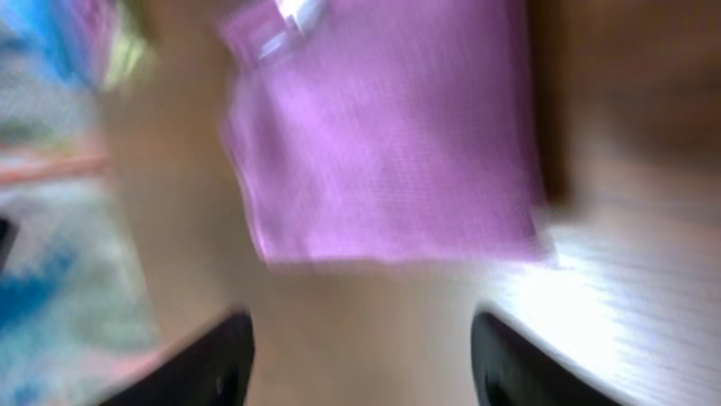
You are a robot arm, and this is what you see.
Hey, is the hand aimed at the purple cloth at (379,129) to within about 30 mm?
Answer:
No
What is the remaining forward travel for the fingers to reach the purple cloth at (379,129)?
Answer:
61 mm
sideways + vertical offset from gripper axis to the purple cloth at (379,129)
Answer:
8 mm to the right, then 40 mm up
